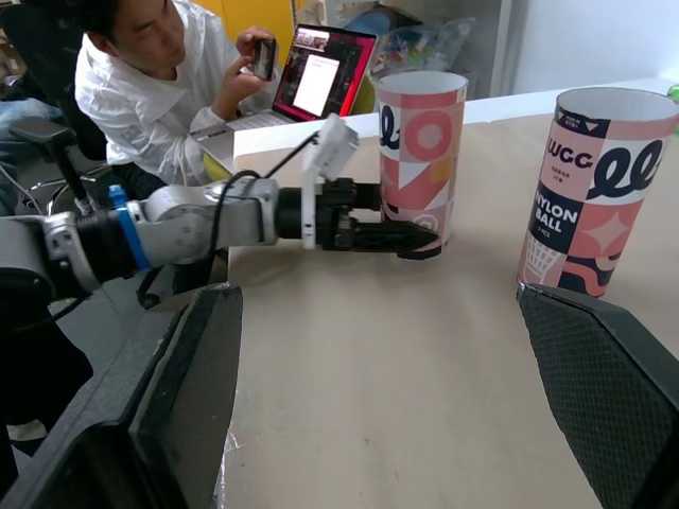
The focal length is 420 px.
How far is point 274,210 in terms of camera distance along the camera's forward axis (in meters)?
0.38

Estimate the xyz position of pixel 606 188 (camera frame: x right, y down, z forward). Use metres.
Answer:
(0.165, -0.043, 0.253)

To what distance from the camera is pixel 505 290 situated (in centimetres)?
34.1

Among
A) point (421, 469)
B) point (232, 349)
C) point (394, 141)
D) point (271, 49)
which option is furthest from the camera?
point (271, 49)

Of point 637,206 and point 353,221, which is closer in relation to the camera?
point 637,206

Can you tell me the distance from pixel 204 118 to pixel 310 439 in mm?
873

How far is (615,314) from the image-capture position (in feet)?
0.24

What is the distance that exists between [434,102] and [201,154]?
0.75m

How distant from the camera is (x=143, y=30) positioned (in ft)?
2.69

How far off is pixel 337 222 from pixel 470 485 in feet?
0.74

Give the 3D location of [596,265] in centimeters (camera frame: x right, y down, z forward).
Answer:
(18.0, 0.6, 28.6)

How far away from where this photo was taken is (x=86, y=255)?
1.097ft

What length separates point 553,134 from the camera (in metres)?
0.27

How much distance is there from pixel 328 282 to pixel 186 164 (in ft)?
2.30

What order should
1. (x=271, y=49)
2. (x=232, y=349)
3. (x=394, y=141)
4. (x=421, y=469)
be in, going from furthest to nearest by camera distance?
(x=271, y=49) > (x=394, y=141) > (x=421, y=469) > (x=232, y=349)

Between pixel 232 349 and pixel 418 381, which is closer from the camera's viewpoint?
pixel 232 349

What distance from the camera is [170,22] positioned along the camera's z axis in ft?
2.75

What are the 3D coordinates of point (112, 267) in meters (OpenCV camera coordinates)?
(-0.193, 0.009, 0.346)

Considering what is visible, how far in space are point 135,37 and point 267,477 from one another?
2.964 ft

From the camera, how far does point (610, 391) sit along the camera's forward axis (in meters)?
0.07

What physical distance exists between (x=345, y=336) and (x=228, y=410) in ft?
0.78

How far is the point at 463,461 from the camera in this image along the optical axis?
0.23 metres

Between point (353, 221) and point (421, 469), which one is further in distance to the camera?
point (353, 221)
